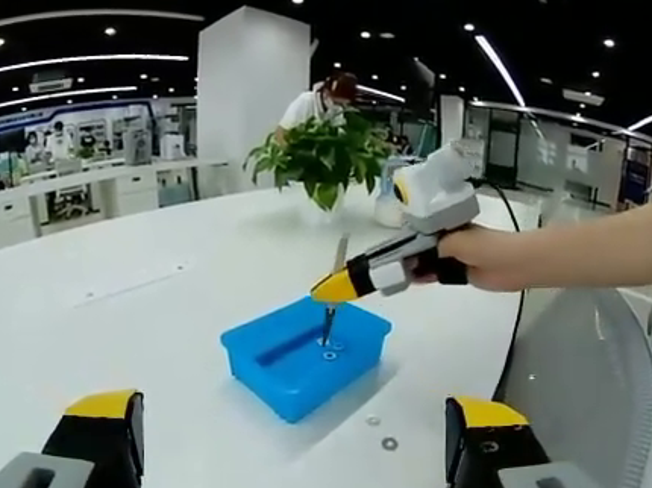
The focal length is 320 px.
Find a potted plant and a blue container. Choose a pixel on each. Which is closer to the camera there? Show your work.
Potted plant: at (326, 153), depth ≈ 77.9 cm
Blue container: at (278, 358), depth ≈ 37.6 cm
Depths: 37.6 < 77.9
Closer: blue container
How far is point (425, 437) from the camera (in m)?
0.26
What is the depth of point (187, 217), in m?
1.01
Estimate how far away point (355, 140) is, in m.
0.81
